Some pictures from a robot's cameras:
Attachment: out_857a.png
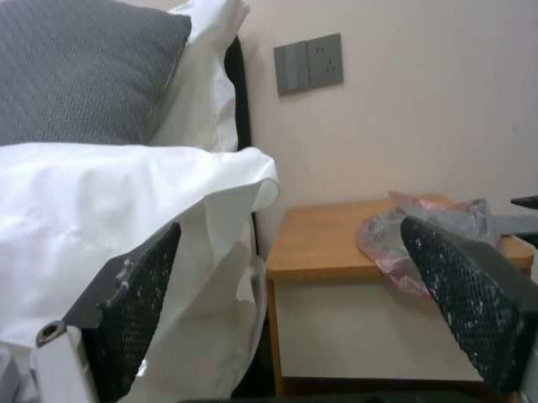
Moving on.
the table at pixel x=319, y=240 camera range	531 millimetres
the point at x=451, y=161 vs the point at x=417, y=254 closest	The point at x=417, y=254
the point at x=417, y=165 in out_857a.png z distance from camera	677 millimetres
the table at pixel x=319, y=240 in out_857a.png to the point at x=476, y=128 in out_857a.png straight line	436 millimetres
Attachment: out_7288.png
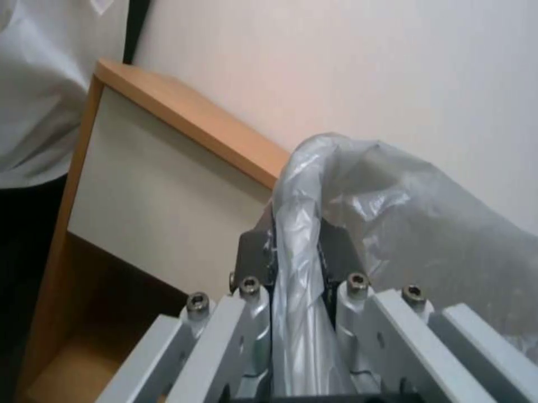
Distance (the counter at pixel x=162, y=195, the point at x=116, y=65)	133 millimetres
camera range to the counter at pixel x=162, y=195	345 millimetres
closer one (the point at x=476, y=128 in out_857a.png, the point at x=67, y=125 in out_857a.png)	The point at x=67, y=125 in out_857a.png
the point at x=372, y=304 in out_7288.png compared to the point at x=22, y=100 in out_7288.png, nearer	The point at x=372, y=304 in out_7288.png
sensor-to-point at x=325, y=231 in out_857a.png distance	569 millimetres
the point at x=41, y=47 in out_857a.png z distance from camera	402 millimetres
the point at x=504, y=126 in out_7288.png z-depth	597 millimetres
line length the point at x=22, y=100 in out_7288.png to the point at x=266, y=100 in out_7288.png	421 millimetres
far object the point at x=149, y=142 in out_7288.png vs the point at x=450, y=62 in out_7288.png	The point at x=450, y=62 in out_7288.png
